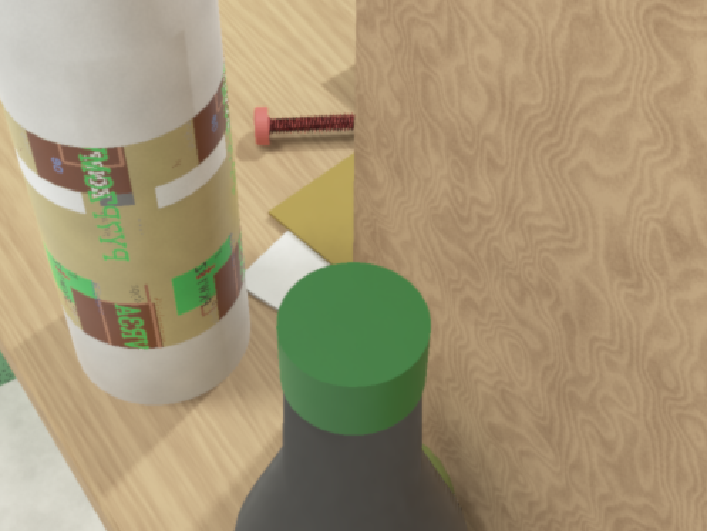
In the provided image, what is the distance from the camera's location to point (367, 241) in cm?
43.2

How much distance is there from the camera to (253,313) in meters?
0.516

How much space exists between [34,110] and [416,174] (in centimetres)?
12.1

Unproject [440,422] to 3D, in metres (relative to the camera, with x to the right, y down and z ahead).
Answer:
(0.032, 0.059, 0.439)

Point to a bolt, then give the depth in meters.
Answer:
(296, 124), 0.575 meters

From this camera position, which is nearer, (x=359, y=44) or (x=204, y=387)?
(x=359, y=44)

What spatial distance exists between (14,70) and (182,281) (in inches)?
4.27

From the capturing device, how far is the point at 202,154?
1.293 feet

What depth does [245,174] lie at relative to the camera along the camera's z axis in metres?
0.570

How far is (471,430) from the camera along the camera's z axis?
1.358ft

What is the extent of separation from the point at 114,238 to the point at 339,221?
161mm

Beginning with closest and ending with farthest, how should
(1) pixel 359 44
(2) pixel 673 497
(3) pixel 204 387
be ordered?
(2) pixel 673 497, (1) pixel 359 44, (3) pixel 204 387

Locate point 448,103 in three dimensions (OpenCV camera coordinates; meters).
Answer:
(0.027, -0.046, 0.330)

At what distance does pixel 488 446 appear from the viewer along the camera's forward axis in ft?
1.330

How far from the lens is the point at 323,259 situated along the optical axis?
21.01 inches

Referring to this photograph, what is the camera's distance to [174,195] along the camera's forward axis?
396 millimetres

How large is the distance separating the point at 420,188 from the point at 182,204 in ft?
0.282

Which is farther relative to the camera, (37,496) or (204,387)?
(37,496)
